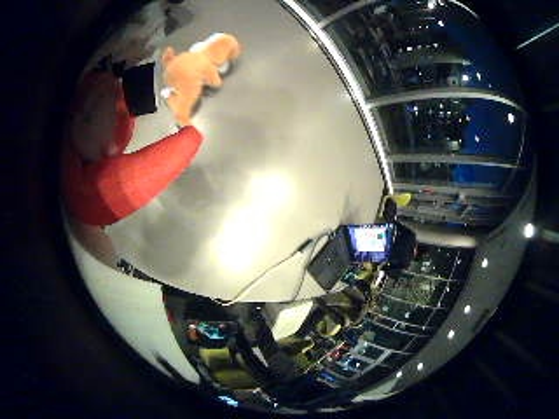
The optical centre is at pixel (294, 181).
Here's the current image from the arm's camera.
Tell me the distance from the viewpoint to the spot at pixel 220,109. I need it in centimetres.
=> 24.3 cm
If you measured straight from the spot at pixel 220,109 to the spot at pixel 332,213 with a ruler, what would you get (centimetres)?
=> 52.6 cm
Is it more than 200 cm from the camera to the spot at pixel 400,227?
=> no
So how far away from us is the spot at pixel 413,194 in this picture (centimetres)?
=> 258.2 cm
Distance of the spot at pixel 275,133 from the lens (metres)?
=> 0.336 m
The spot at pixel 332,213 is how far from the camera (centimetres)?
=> 52.5 cm
